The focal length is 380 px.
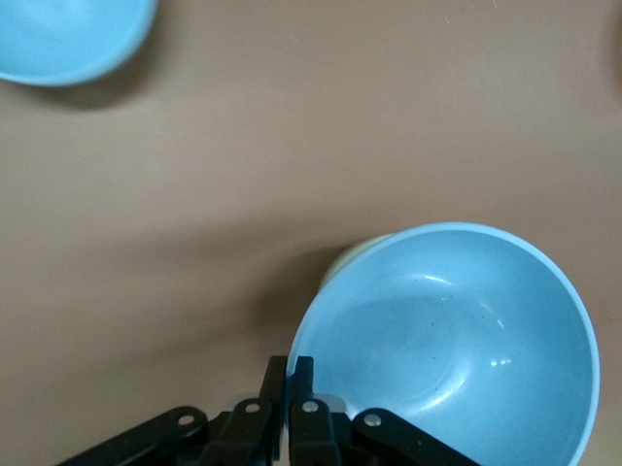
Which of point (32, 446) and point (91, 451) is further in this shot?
point (32, 446)

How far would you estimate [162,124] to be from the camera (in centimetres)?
28.1

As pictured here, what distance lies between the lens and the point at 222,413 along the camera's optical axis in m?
0.123

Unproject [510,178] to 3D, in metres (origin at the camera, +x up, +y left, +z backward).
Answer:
(0.061, -0.203, -0.387)

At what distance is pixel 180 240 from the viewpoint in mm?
298

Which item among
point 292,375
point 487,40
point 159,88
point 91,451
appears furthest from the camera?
point 487,40

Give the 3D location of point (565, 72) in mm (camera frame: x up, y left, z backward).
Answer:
(172, -262, -389)

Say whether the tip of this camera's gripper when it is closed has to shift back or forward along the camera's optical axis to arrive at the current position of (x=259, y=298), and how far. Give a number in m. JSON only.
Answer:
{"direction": "forward", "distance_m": 0.160}

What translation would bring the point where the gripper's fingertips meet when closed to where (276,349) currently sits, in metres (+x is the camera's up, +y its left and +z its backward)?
(-0.037, 0.023, -0.171)

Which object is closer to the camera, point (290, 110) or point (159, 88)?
point (159, 88)

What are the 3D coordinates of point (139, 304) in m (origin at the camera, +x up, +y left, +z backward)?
(-0.053, 0.137, -0.295)

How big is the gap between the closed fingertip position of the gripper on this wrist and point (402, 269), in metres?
0.069

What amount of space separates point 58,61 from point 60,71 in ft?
0.034

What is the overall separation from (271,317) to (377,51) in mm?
249

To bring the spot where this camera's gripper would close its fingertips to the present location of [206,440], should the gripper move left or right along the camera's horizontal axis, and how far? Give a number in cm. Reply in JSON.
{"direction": "left", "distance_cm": 2.1}

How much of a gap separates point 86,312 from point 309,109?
0.780ft

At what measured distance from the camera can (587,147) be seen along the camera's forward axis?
1.355 ft

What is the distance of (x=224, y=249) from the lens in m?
0.309

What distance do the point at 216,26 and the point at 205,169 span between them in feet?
0.352

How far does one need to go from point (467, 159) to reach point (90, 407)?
39.6cm

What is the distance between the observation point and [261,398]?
124 mm

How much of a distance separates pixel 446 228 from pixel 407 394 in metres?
0.091

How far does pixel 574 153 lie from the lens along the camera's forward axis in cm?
40.9

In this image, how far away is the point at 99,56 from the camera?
23.8cm

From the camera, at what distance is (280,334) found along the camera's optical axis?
334 mm

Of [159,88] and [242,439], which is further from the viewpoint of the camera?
[159,88]

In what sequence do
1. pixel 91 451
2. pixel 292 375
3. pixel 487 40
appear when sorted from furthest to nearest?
pixel 487 40 → pixel 292 375 → pixel 91 451
